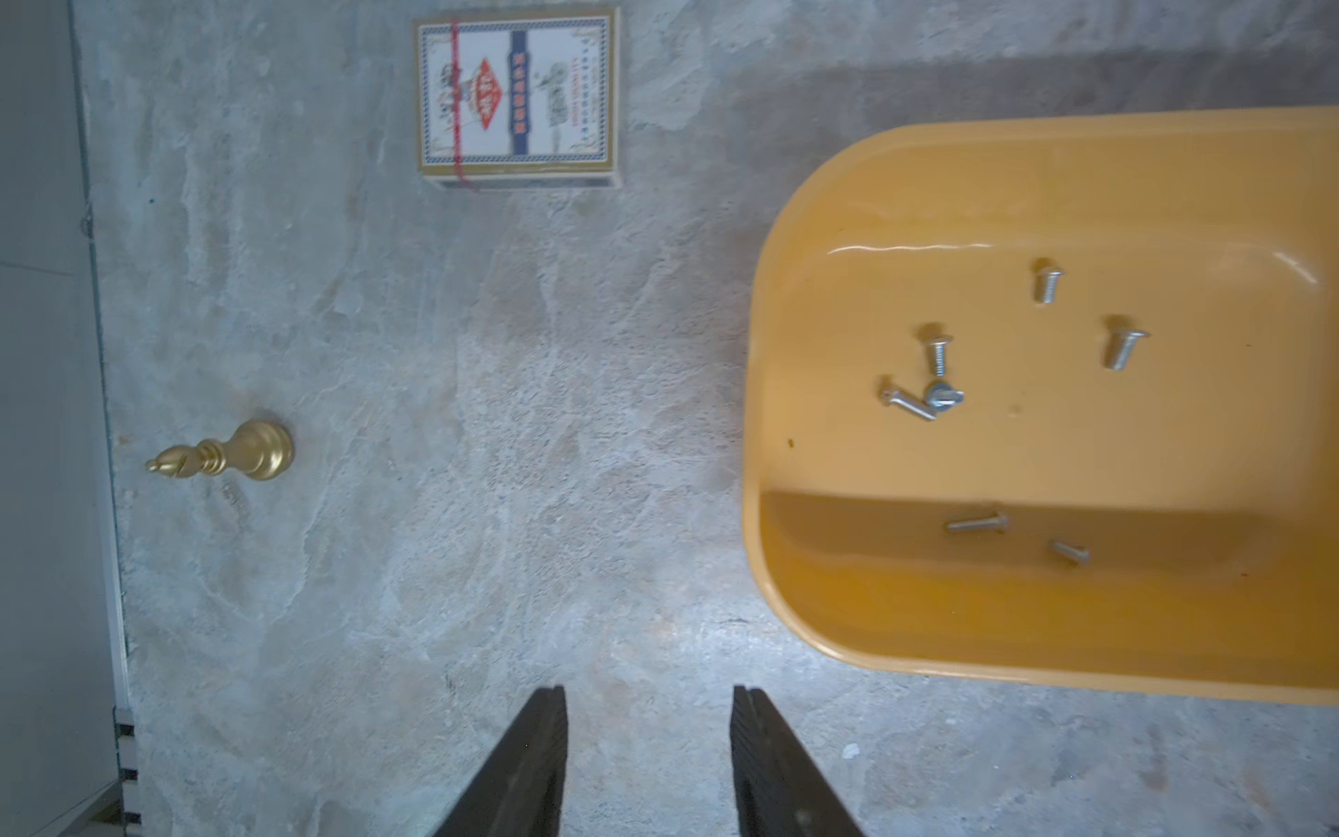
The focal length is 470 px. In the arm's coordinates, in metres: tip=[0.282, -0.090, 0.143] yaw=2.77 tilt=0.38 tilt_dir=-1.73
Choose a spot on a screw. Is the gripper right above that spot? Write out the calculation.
Screw: pixel (997, 521)
Where the gripper would land: (675, 522)
Gap right in the picture ≈ 0.142 m
Gap up in the picture ≈ 0.004 m
Picture right, in the arm's axes = (cos(yaw), sin(yaw)) = (cos(2.77), sin(2.77)) = (-0.932, 0.363)
Picture up, in the arm's axes = (-sin(yaw), cos(yaw)) = (-0.363, -0.932)
Move = gap right × picture right + gap up × picture up = 0.142 × (-0.932, 0.363) + 0.004 × (-0.363, -0.932) = (-0.134, 0.048) m
Target = tip + move = (0.282, -0.090) + (-0.134, 0.048) = (0.148, -0.042) m
Distance to move = √((-0.134)² + 0.048²) = 0.142 m
Lined up (within 0.02 m)? 0.142 ≥ 0.02, so no
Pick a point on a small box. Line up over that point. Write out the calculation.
Small box: pixel (518, 74)
Where the gripper would land: (675, 522)
Gap right in the picture ≈ -0.063 m
Gap up in the picture ≈ 0.181 m
Picture right, in the arm's axes = (cos(yaw), sin(yaw)) = (cos(2.77), sin(2.77)) = (-0.932, 0.363)
Picture up, in the arm's axes = (-sin(yaw), cos(yaw)) = (-0.363, -0.932)
Move = gap right × picture right + gap up × picture up = -0.063 × (-0.932, 0.363) + 0.181 × (-0.363, -0.932) = (-0.007, -0.192) m
Target = tip + move = (0.282, -0.090) + (-0.007, -0.192) = (0.275, -0.282) m
Distance to move = √((-0.007)² + (-0.192)²) = 0.192 m
Already lined up (within 0.02 m)? 0.192 ≥ 0.02, so no
